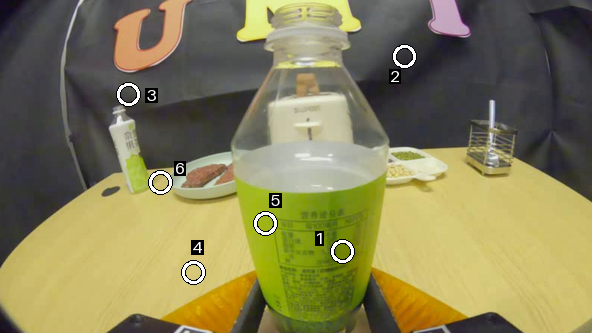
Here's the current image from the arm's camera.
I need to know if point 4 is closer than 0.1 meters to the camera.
no
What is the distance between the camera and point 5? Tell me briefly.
0.085 meters.
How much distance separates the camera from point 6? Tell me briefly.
About 0.517 meters from the camera.
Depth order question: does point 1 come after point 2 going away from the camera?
no
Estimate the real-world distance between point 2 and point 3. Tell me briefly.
About 0.829 meters, straight-line.
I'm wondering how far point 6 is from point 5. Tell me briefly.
Roughly 0.537 meters in a straight line.
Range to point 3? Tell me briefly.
About 0.593 meters.
